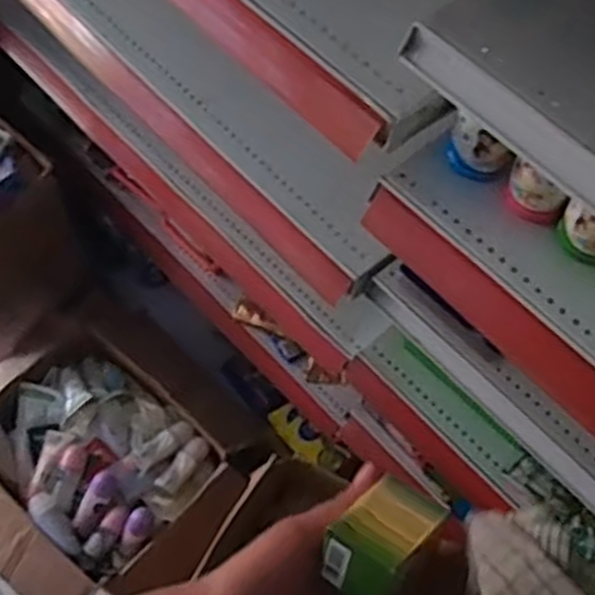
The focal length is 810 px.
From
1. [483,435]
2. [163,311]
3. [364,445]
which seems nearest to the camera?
[483,435]

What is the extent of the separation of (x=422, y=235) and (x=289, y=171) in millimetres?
251

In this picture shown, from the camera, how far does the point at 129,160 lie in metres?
1.337

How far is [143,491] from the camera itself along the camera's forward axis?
1.274 metres

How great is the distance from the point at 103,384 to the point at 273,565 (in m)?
0.992

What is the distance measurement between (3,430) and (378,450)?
0.630 meters

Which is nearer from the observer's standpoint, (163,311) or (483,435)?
(483,435)

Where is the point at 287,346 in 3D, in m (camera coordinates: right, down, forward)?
(-0.014, 0.077, 1.261)

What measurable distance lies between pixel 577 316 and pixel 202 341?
1026 millimetres

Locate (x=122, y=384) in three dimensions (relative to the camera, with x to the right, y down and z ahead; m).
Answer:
(-0.293, 0.148, 1.370)

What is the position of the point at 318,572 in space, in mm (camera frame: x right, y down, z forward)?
(12, 149, 429)

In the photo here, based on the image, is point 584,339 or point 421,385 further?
point 421,385

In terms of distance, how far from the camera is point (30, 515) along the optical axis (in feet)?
3.987

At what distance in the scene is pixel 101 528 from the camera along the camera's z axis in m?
1.236

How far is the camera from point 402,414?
3.422 feet

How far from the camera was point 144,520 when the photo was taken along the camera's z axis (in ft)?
4.030

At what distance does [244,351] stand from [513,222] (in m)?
0.769

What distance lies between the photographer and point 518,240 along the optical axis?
642 mm

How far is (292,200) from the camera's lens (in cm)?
89.8

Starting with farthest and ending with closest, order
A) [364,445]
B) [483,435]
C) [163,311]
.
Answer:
[163,311] → [364,445] → [483,435]

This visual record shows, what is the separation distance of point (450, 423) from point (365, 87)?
17.34 inches

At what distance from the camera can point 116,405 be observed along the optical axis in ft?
4.413

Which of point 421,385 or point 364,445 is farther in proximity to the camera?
point 364,445
